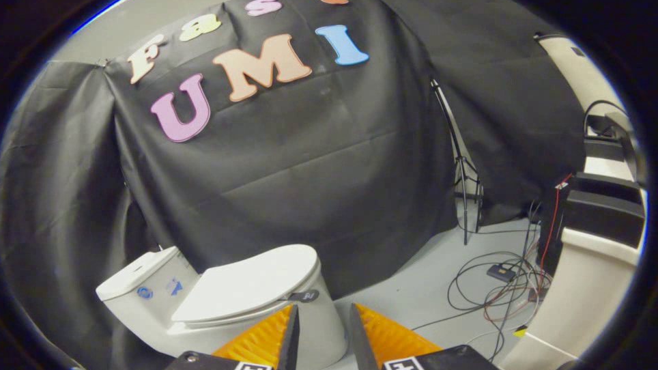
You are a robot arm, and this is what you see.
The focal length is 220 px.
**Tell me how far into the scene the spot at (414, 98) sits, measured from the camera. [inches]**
34.5 inches.

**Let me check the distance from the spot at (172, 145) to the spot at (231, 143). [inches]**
11.9 inches.

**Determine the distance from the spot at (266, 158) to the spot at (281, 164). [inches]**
2.6 inches.

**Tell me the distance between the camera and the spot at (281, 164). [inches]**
33.5 inches.

